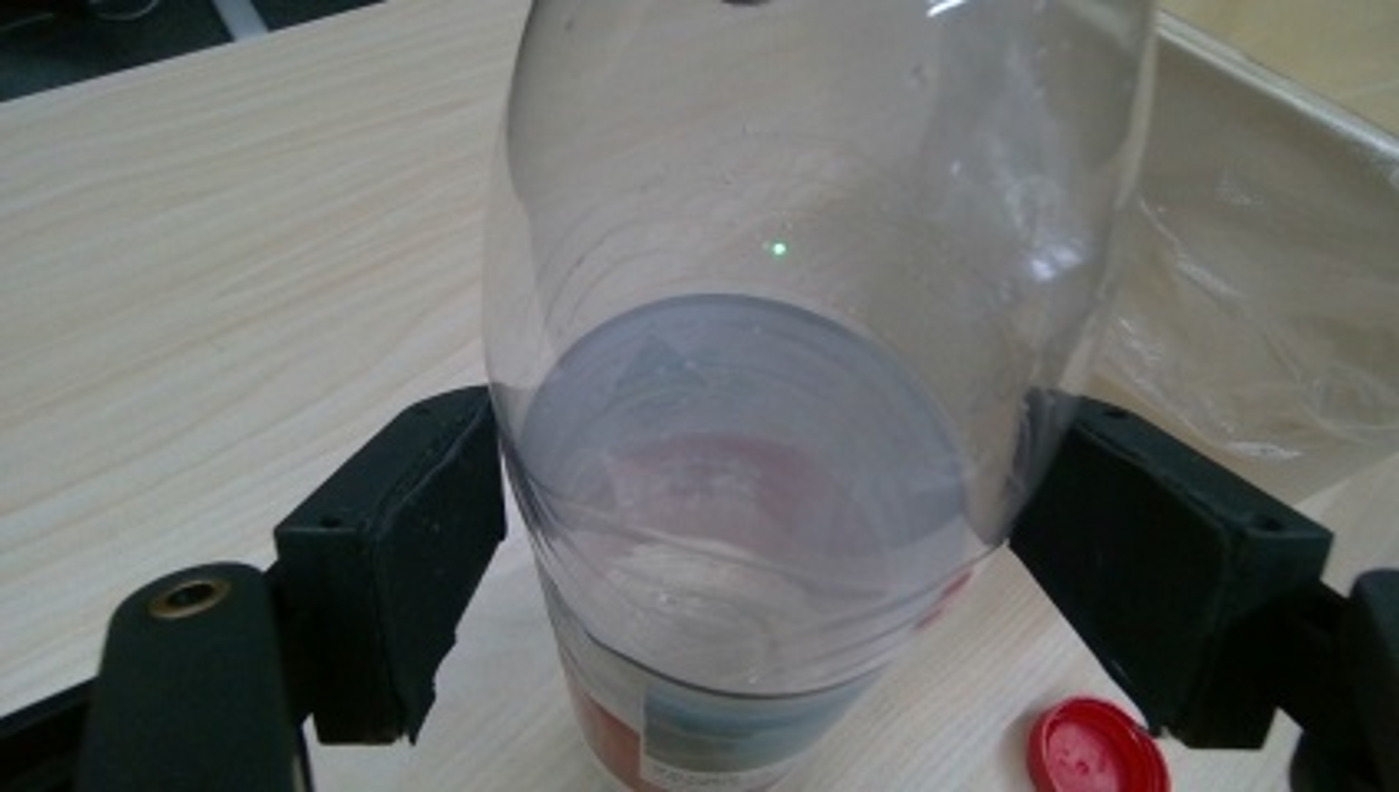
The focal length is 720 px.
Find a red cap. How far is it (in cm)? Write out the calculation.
Position in the image: (1093, 754)
Endpoints: (1031, 744), (1153, 744)
Size in the image = 1153 - 1031 = 122 px
Physical size: about 3.2 cm
Distance = focal length * physical size / size in the image = 720 * 3.2 / 122 = 18.9 cm
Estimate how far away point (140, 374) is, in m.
0.252
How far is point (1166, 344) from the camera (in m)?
0.165
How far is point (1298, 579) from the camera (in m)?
0.068
